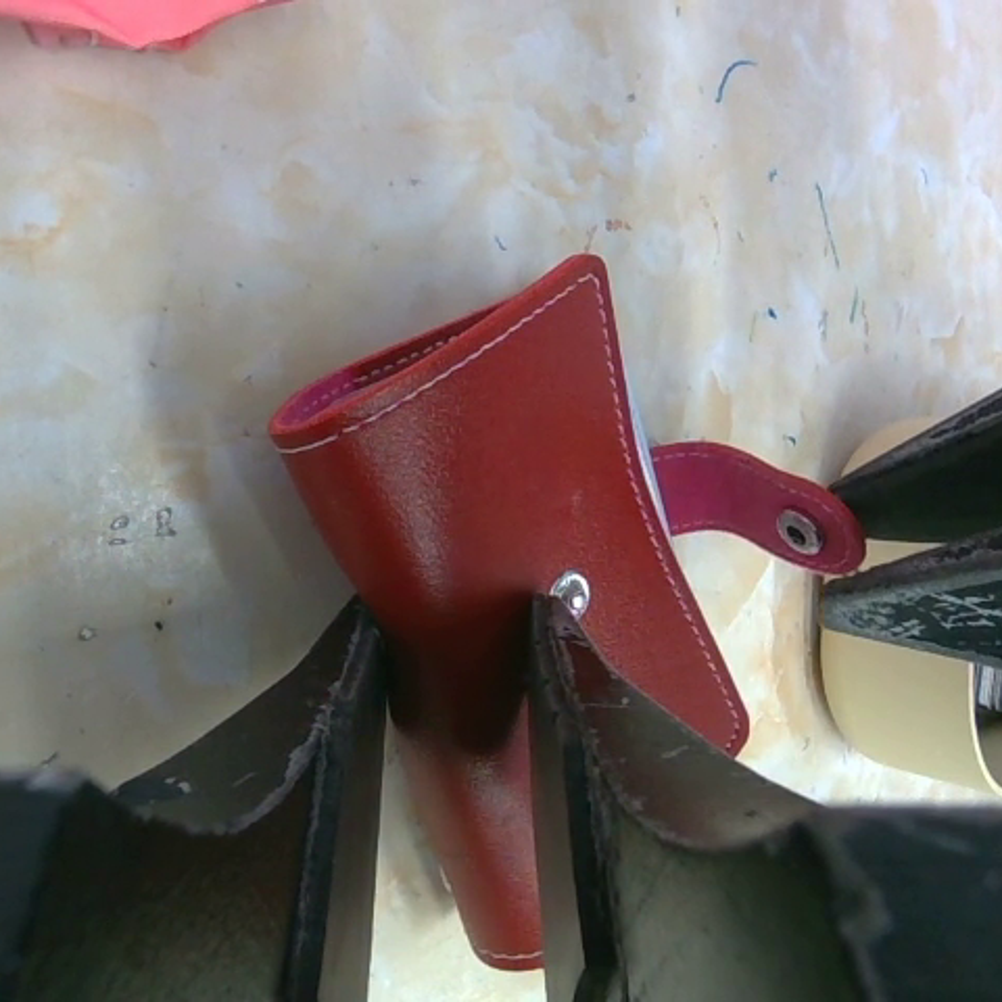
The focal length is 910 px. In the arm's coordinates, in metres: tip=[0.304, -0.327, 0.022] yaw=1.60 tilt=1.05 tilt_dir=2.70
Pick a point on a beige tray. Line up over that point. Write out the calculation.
Beige tray: at (898, 689)
Going straight down, the gripper lands at: (454, 618)
Offset right in the picture ≈ 0.137 m
Offset up in the picture ≈ -0.028 m
Picture right, in the arm's axes = (cos(yaw), sin(yaw)) = (cos(1.60), sin(1.60)) = (-0.029, 1.000)
Picture up, in the arm's axes = (-sin(yaw), cos(yaw)) = (-1.000, -0.029)
Move = offset right * picture right + offset up * picture up = 0.137 * (-0.029, 1.000) + (-0.028) * (-1.000, -0.029) = (0.024, 0.138) m
Goal = tip + move = (0.304, -0.327) + (0.024, 0.138) = (0.328, -0.189) m
Distance to move = sqrt(0.024^2 + 0.138^2) = 0.140 m
Lined up already (within 0.02 m)? 0.140 >= 0.02, so no
